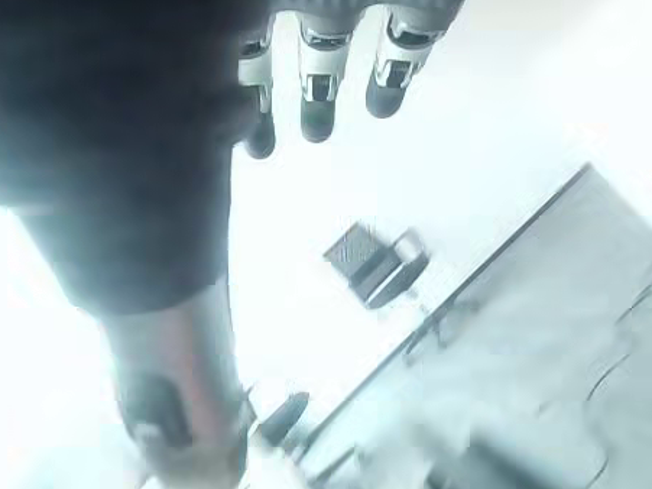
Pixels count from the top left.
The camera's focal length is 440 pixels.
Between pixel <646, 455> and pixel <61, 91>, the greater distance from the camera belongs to pixel <646, 455>.
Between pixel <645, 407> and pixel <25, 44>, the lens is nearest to pixel <25, 44>.
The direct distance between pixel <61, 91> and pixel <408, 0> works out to 5.8 centimeters.
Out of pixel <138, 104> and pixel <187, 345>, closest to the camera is pixel <138, 104>.
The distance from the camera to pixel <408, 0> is 7.7 centimeters.
